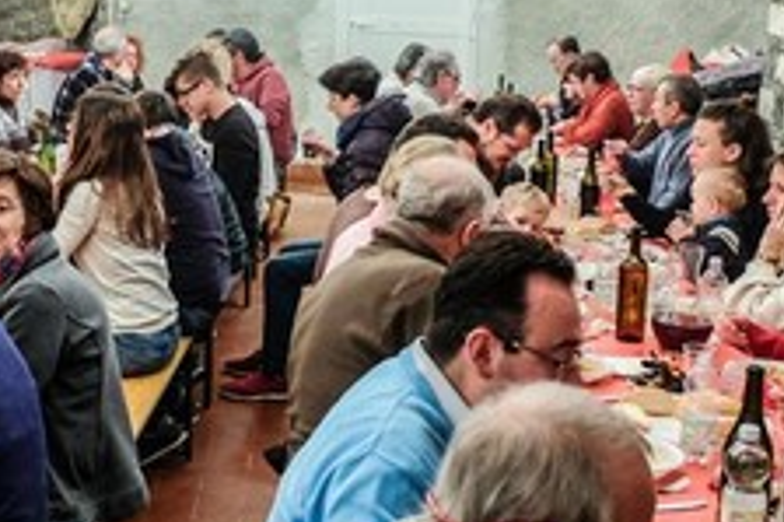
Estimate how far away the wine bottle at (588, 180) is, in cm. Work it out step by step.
Edges: (590, 147), (589, 216)
Actual size ~ 33.4 cm
Apparent size = sqrt((590 - 589)**2 + (216 - 147)**2) = 69 px
Focal length ~ 1240 px
Distance from the camera = focal length * actual size / apparent size = 1240 * 33.4 / 69 = 600.2 cm
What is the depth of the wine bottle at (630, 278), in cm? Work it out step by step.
Edges: (635, 227), (628, 343)
Actual size ~ 35.6 cm
Apparent size = sqrt((635 - 628)**2 + (343 - 227)**2) = 116 px
Distance from the camera = focal length * actual size / apparent size = 1240 * 35.6 / 116 = 380.6 cm
